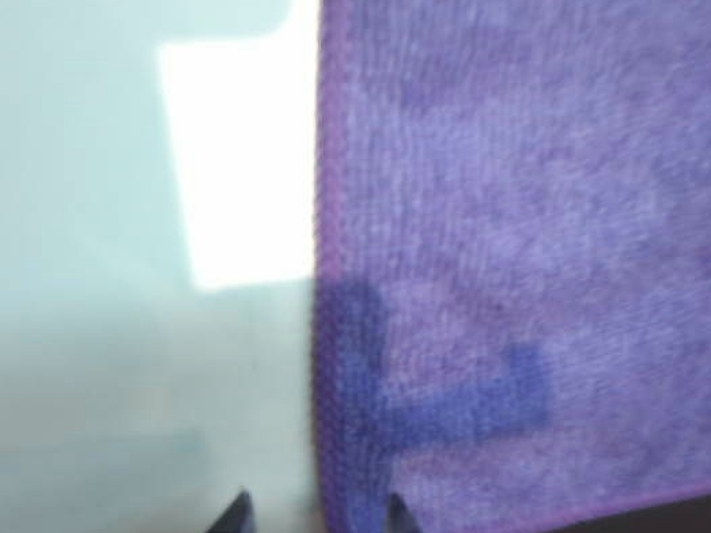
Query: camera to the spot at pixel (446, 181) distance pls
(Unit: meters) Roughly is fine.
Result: Around 0.12 meters.
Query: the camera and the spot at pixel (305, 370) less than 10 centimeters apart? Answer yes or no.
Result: no
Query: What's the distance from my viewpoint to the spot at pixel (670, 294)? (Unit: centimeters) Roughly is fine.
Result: About 14 centimeters from the camera.
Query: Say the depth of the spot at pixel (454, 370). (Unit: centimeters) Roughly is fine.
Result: Roughly 13 centimeters.
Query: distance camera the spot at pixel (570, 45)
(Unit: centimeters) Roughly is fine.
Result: The depth is 12 centimeters.
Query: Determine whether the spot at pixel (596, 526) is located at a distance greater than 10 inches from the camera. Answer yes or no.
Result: no
